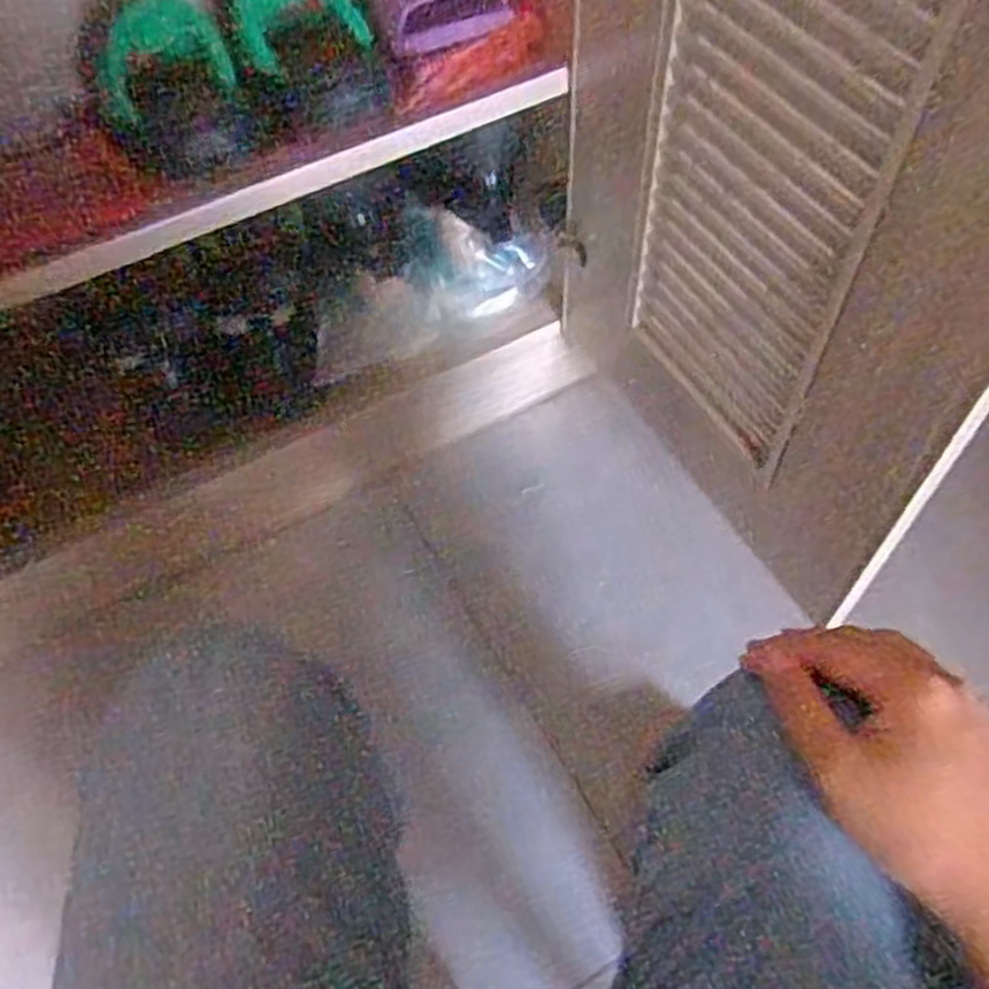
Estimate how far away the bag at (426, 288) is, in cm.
86.3
